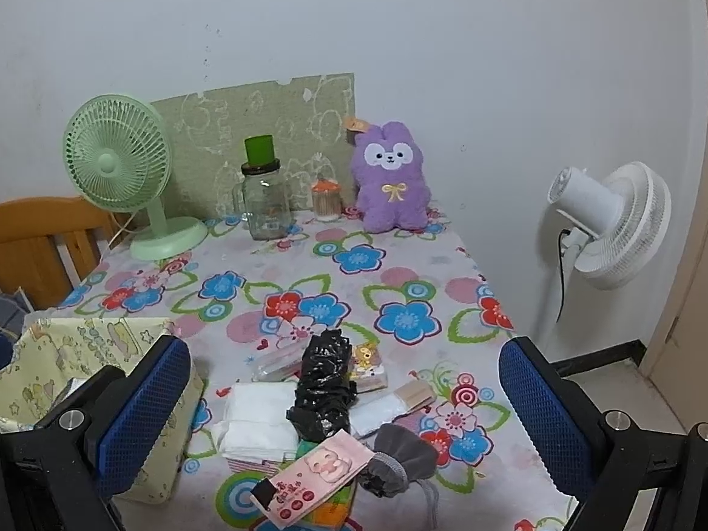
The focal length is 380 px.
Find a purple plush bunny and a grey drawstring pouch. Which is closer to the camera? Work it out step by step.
Purple plush bunny: pixel (392, 199), depth ≈ 66.3 cm
Grey drawstring pouch: pixel (406, 459), depth ≈ 24.7 cm
Compare the depths: 24.7 < 66.3
Answer: grey drawstring pouch
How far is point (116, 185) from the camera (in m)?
0.554
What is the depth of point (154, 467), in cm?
22.7
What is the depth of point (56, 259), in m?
0.843
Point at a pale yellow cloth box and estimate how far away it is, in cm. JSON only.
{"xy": [55, 349], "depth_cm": 32.7}
